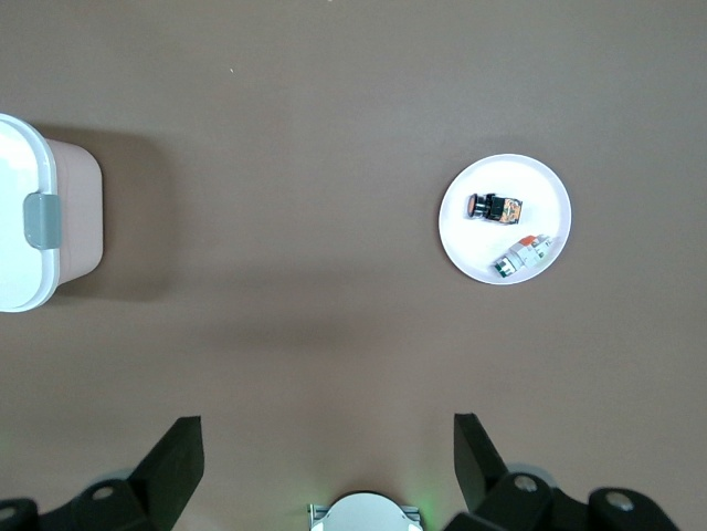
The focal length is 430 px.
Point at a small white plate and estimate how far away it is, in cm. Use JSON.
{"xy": [472, 242], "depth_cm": 62.4}
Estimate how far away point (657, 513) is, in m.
0.092
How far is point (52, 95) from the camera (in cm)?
63.2
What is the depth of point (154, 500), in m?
0.115
